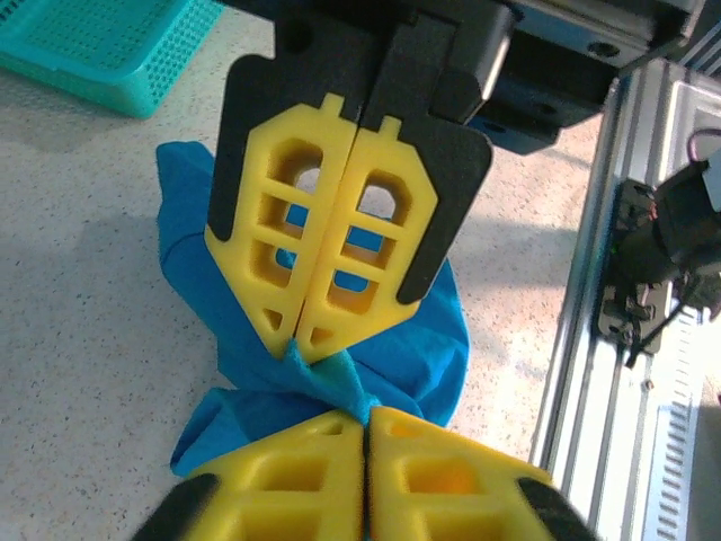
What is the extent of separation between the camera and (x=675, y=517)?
397 millimetres

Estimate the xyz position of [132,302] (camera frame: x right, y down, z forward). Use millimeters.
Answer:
(-216, 31, 413)

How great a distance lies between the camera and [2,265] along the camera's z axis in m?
0.41

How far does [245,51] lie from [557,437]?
545 mm

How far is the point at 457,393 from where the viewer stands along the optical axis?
0.38 metres

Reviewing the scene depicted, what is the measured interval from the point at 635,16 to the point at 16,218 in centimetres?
52.4

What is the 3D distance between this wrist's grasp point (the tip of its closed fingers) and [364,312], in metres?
0.03

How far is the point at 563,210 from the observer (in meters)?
0.49

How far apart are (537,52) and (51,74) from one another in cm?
49.5

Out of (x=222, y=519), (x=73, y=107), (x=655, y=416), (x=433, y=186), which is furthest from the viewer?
(x=73, y=107)

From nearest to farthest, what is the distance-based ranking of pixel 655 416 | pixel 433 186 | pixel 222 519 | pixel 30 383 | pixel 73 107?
1. pixel 222 519
2. pixel 433 186
3. pixel 30 383
4. pixel 655 416
5. pixel 73 107

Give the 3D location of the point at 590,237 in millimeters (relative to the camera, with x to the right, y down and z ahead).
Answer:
(258, -36, 487)

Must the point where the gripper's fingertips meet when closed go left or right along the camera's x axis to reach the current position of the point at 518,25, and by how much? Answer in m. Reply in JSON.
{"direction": "right", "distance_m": 0.030}

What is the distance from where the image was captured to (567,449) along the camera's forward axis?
40.7 cm

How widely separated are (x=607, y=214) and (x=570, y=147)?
94 mm

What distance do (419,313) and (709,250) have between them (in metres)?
0.24

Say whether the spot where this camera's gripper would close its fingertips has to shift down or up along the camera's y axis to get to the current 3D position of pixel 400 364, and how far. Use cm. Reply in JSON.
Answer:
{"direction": "down", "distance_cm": 4.6}

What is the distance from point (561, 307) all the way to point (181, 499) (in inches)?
18.14

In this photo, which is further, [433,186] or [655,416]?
[655,416]

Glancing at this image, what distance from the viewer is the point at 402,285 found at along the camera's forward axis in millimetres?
96

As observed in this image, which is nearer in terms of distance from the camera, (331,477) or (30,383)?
(331,477)

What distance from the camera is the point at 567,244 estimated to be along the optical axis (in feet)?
1.58

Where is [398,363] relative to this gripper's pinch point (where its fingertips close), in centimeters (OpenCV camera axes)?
(3.1, 4.5, 28.0)

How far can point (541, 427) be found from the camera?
0.41 m

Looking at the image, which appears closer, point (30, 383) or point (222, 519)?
point (222, 519)

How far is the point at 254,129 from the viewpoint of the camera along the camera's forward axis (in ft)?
0.28

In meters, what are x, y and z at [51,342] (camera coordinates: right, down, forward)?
(-0.280, 0.065, 0.394)
